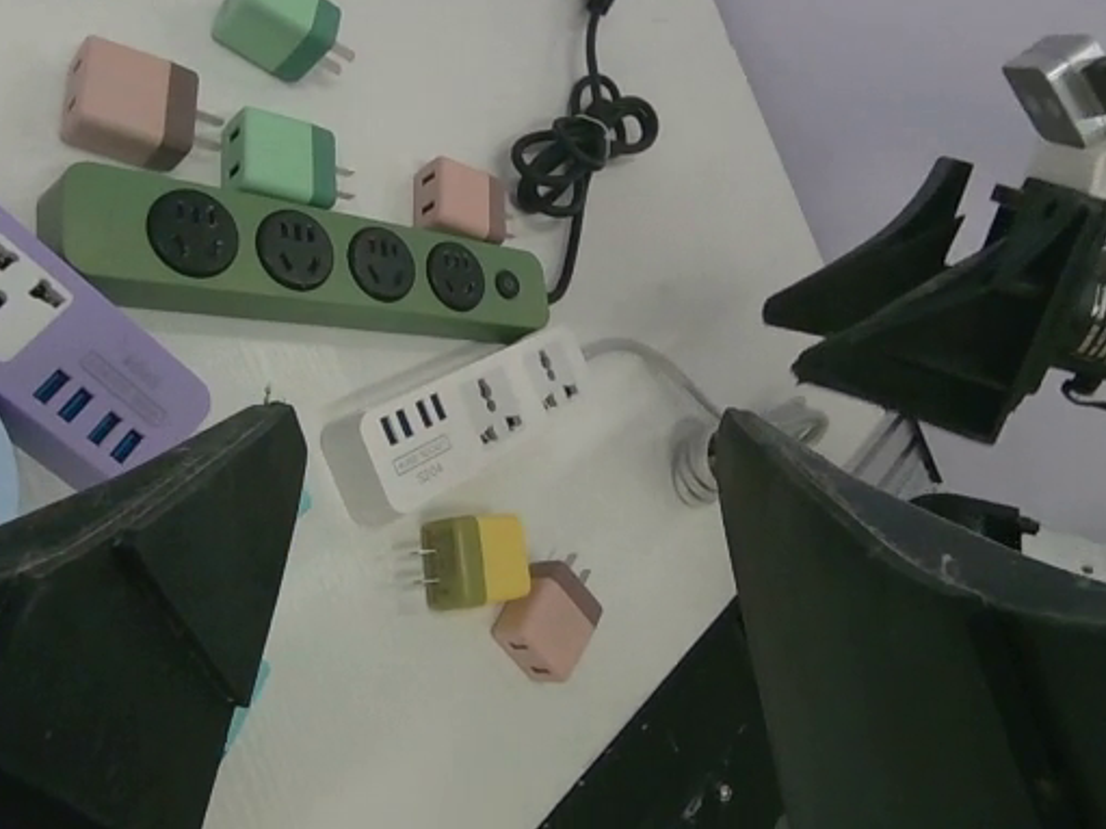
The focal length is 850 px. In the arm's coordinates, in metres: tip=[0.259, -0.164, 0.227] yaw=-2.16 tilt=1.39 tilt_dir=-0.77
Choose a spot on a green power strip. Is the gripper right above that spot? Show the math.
Green power strip: at (167, 243)
Going straight down, the gripper lands at: (78, 553)
Gap right in the image: about -0.002 m
Gap up in the image: about 0.113 m
Image right, in the arm's axes = (cos(yaw), sin(yaw)) = (cos(-2.16), sin(-2.16)) = (-0.556, -0.831)
Image up, in the arm's axes = (-sin(yaw), cos(yaw)) = (0.831, -0.556)
Move = gap right * image right + gap up * image up = -0.002 * (-0.556, -0.831) + 0.113 * (0.831, -0.556) = (0.095, -0.061) m
Target = tip + move = (0.259, -0.164) + (0.095, -0.061) = (0.354, -0.225) m
Length of the move = sqrt(0.095^2 + (-0.061)^2) = 0.113 m
Lined up (within 0.02 m)? 0.113 >= 0.02, so no
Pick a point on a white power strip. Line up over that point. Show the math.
White power strip: at (399, 453)
Going straight down, the gripper lands at: (78, 553)
Gap right in the image: about 0.113 m
Gap up in the image: about 0.055 m
Image right, in the arm's axes = (cos(yaw), sin(yaw)) = (cos(-2.16), sin(-2.16)) = (-0.556, -0.831)
Image up, in the arm's axes = (-sin(yaw), cos(yaw)) = (0.831, -0.556)
Move = gap right * image right + gap up * image up = 0.113 * (-0.556, -0.831) + 0.055 * (0.831, -0.556) = (-0.017, -0.124) m
Target = tip + move = (0.259, -0.164) + (-0.017, -0.124) = (0.242, -0.288) m
Length of the move = sqrt((-0.017)^2 + (-0.124)^2) = 0.125 m
Lined up already (within 0.02 m)? 0.125 >= 0.02, so no
